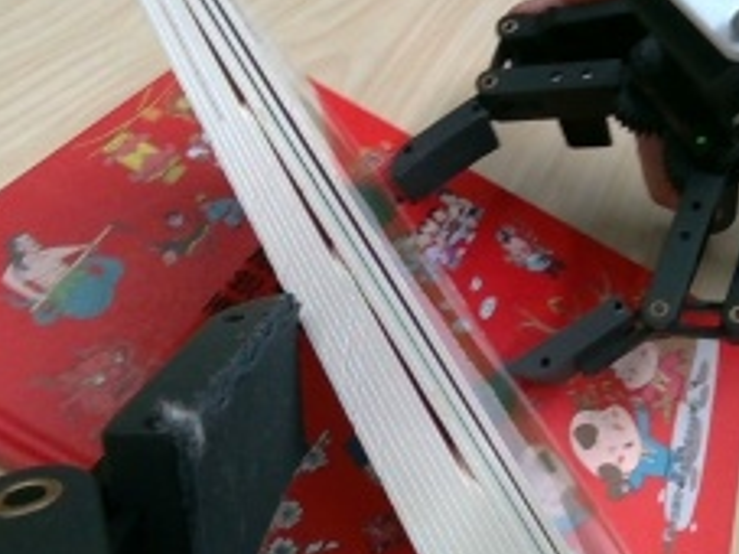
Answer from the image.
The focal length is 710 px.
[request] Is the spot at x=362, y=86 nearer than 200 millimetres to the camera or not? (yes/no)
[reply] No
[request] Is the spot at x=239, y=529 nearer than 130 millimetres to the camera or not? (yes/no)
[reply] Yes
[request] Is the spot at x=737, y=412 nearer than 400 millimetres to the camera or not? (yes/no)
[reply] Yes
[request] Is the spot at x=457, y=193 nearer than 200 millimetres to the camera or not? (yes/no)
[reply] No
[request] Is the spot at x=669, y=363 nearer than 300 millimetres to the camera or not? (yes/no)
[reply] Yes
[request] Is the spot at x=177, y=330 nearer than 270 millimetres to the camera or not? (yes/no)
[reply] Yes
